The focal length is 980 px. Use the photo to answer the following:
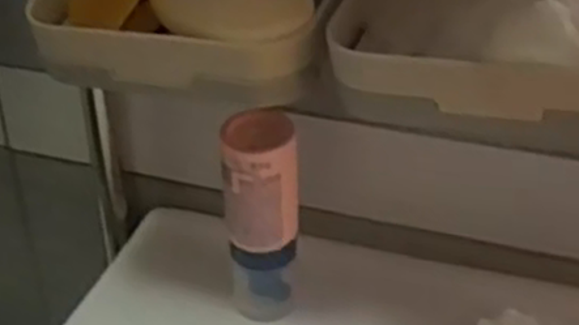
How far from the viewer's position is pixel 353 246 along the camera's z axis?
51.4 centimetres

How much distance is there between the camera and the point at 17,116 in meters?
0.582

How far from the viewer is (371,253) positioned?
20.25 inches

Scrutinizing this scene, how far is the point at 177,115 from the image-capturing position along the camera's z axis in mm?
568

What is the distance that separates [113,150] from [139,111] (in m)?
0.027

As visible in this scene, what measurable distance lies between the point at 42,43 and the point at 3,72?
175mm

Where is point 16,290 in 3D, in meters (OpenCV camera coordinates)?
(-0.187, 0.088, 0.667)

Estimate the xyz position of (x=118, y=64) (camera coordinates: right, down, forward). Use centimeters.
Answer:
(-6.9, -3.9, 38.9)

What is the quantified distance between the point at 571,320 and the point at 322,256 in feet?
0.412

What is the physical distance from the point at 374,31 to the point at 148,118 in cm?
20.5

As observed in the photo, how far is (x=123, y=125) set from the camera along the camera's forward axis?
551 mm

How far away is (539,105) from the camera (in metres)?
0.341

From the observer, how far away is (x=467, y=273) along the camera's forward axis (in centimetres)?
51.2

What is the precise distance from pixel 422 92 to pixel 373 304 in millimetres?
179

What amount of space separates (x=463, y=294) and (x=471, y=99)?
0.181m

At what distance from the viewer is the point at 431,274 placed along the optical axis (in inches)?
20.15

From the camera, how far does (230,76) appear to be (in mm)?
374

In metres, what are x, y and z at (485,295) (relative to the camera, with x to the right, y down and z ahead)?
(0.099, 0.067, 0.504)
